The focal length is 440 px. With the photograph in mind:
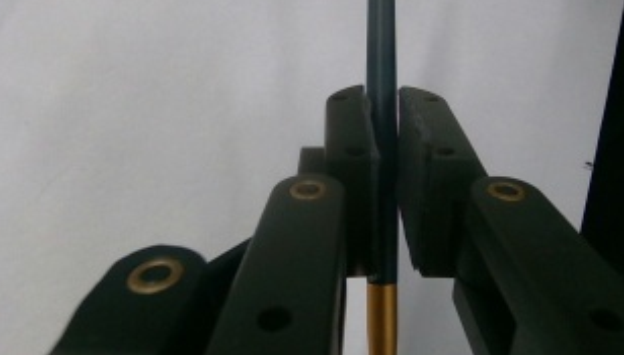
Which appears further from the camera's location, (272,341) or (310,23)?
(310,23)

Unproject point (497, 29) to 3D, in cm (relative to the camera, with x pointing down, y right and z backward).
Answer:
(-6.4, 8.0, -18.1)

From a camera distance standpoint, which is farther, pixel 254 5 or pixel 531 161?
pixel 254 5

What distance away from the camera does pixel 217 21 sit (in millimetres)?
194

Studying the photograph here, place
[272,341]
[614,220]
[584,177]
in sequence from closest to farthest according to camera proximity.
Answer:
[272,341]
[584,177]
[614,220]

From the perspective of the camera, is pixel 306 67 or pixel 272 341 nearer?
pixel 272 341

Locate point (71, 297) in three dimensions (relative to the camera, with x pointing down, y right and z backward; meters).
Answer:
(0.043, -0.086, -0.169)

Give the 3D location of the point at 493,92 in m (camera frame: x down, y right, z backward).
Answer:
(-0.035, 0.075, -0.174)

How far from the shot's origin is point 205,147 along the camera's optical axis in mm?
179

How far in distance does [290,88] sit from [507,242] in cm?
13.2

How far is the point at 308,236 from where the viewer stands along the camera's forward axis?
7.0cm

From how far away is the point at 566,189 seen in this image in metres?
0.161

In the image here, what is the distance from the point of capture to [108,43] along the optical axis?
0.196 m

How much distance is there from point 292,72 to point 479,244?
0.129 meters

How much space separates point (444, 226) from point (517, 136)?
0.103 m

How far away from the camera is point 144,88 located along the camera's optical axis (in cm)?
18.9

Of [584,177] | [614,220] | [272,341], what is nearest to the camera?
[272,341]

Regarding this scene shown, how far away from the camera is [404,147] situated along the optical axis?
0.103m

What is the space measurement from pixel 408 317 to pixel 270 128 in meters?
0.089

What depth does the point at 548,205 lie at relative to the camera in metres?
0.072

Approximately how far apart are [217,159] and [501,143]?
0.112 meters

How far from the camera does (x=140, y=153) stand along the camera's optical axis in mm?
181
